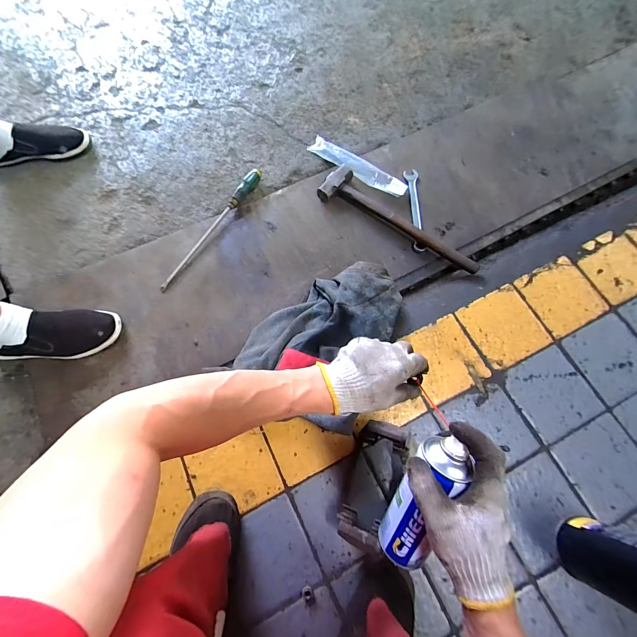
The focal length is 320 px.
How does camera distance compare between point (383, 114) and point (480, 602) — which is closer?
point (480, 602)

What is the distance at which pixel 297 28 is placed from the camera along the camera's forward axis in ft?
3.23

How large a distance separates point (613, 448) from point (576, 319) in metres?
0.25

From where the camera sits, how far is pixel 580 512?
0.56 metres

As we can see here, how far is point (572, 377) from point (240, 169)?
0.90 meters

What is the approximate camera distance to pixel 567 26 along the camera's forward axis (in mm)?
1006

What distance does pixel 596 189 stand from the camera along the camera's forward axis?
31.99 inches

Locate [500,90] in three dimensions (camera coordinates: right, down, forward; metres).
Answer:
(0.527, -0.659, 0.914)

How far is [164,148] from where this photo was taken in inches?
33.40

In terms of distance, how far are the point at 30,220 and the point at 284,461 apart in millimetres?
851

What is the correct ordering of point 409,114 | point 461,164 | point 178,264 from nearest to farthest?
point 178,264 < point 461,164 < point 409,114

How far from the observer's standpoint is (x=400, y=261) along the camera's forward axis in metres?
0.75

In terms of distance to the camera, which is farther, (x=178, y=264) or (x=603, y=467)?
(x=178, y=264)

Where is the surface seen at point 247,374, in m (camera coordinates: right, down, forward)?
(-0.084, 0.067, 0.375)

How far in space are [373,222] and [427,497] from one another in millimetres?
618

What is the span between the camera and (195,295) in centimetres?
71.7

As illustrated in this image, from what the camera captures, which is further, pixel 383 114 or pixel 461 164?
pixel 383 114

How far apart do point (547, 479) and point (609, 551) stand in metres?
0.12

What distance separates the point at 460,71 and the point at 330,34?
41.5cm

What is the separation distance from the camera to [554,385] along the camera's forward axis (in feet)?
2.05

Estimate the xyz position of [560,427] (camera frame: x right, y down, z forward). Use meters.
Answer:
(0.462, 0.207, 0.604)

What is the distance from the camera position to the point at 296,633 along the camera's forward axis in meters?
0.51

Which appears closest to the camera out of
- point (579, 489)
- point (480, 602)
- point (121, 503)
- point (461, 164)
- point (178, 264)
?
point (121, 503)
